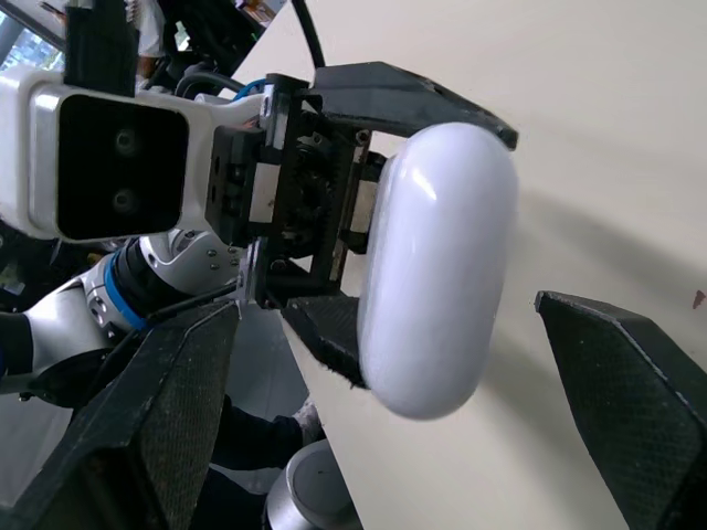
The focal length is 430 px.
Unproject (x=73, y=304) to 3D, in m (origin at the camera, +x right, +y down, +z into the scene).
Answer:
(-0.191, 0.026, 0.290)

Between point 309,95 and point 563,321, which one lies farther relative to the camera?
point 309,95

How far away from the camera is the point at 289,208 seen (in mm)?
148

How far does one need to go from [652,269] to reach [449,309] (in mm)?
142

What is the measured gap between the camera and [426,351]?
2.80 inches

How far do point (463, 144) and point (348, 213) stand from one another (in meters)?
0.091

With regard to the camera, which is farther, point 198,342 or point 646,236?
point 646,236

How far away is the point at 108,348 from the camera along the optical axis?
0.288m

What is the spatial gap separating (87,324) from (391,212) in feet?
0.940

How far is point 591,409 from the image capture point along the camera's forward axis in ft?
0.259

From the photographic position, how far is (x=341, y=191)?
15.4cm

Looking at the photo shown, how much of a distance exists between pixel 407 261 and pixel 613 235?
6.05 inches

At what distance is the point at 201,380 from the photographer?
76 mm

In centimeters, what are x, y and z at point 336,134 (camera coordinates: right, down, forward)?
(-0.6, -4.5, 14.7)

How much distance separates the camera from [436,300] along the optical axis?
7.0 centimetres

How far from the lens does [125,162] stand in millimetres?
130

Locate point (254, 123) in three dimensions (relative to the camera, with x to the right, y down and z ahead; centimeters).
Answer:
(-3.7, -5.4, 16.2)

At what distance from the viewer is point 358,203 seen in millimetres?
159

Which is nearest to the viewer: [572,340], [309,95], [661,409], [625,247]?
[661,409]

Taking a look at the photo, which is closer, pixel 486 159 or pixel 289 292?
pixel 486 159

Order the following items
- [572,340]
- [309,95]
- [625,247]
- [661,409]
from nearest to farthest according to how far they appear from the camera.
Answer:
[661,409] < [572,340] < [309,95] < [625,247]

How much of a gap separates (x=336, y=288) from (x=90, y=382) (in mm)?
219

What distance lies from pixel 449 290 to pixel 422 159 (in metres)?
0.022
